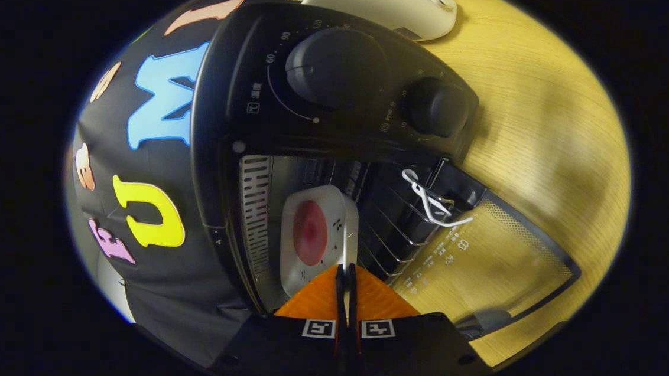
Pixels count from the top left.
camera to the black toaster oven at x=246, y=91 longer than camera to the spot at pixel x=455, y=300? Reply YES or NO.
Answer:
NO
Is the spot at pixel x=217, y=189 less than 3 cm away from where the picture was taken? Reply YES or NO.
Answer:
NO
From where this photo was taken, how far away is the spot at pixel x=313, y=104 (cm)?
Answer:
approx. 6.9 cm
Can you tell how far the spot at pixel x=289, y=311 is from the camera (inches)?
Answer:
approx. 3.1 in
